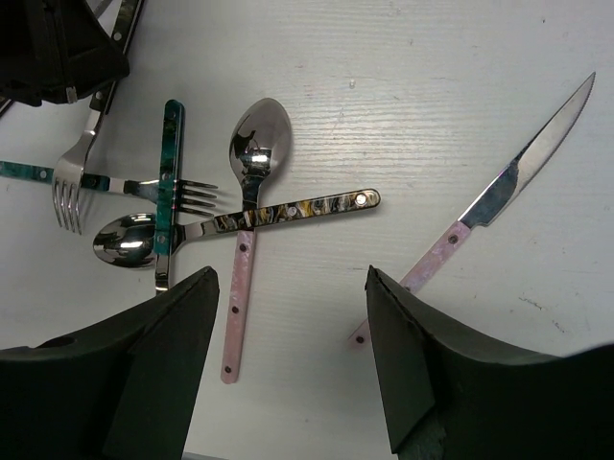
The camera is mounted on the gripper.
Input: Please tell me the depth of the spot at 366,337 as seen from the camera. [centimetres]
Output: ~26.4 centimeters.
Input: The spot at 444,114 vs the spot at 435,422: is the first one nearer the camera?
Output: No.
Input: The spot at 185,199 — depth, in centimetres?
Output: ~28.2 centimeters.
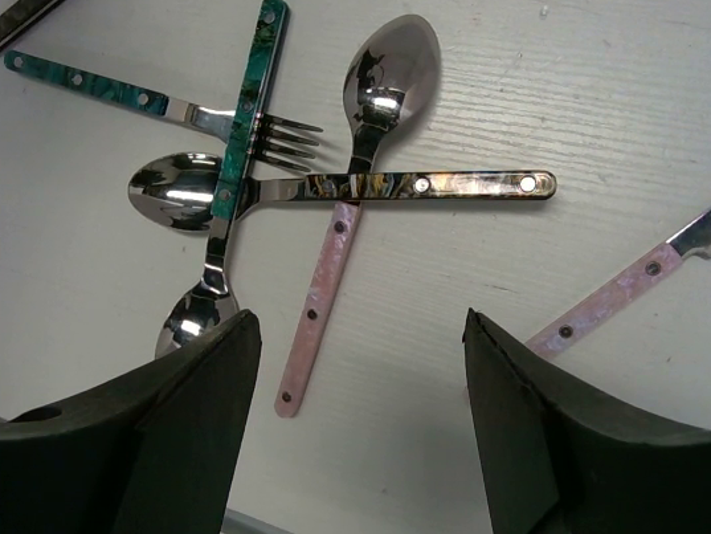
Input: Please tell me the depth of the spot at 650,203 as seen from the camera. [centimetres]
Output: ~22.2 centimeters.
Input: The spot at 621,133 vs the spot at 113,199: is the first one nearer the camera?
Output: Yes.
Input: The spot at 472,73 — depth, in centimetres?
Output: ~24.3 centimeters.
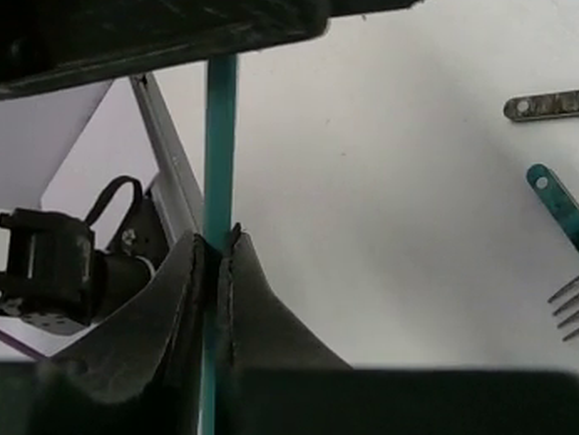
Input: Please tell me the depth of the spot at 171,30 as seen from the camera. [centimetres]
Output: ~12.1 centimeters.
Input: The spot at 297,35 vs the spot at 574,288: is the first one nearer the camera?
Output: Yes.
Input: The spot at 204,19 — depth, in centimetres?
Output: ~11.6 centimeters.
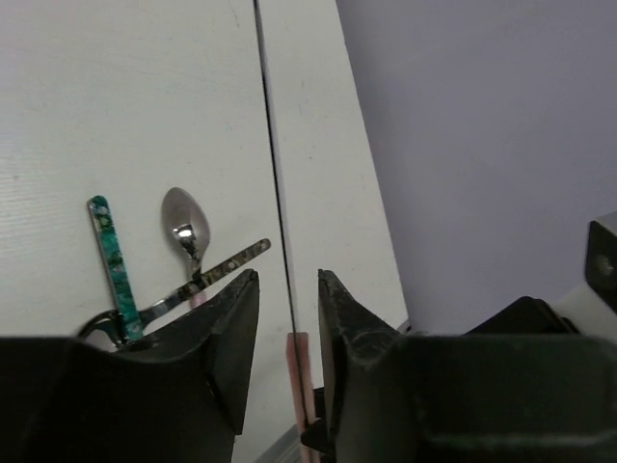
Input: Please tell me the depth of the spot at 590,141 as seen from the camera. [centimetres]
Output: ~53.5 centimeters.
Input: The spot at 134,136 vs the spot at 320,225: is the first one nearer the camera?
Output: Yes.
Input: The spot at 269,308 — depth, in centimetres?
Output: ~41.5 centimeters.
